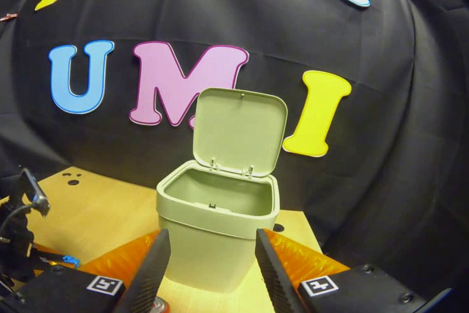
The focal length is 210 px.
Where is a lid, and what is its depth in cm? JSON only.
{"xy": [240, 120], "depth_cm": 41.3}
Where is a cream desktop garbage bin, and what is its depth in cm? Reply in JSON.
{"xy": [217, 194], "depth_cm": 49.0}
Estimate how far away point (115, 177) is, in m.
0.780
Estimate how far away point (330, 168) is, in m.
0.600
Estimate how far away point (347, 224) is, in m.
0.640
